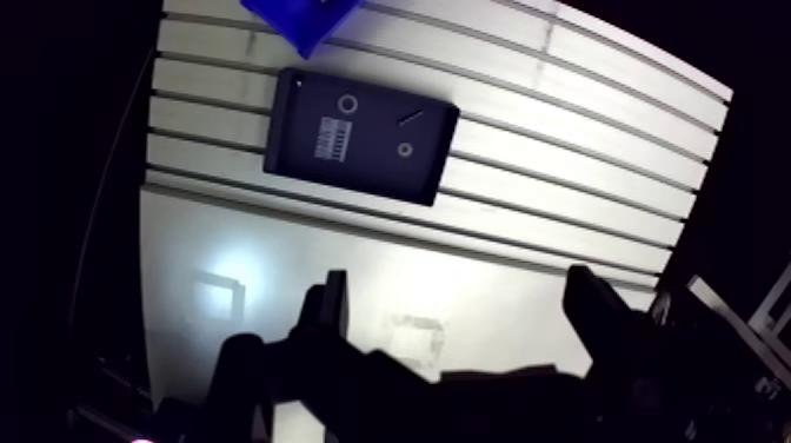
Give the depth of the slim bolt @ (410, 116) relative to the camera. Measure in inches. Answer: 20.6 in.
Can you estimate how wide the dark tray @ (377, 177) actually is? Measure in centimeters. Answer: 13.2 cm.
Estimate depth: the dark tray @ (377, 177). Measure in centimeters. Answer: 55.3 cm.
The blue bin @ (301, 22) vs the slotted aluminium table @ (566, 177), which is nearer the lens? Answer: The blue bin.
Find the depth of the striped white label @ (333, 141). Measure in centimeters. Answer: 53.3 cm.
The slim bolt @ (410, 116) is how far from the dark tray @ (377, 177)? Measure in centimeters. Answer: 8.6 cm.
